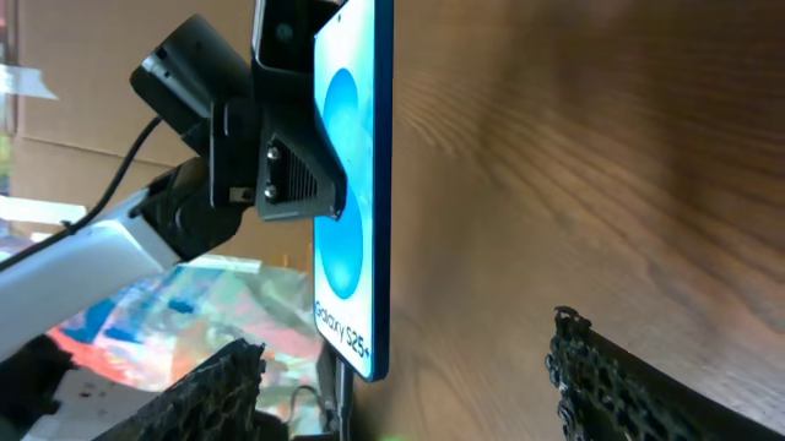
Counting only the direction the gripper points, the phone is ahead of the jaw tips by 9.7 cm.
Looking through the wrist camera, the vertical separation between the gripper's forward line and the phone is 6.6 cm up.
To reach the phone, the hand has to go left.
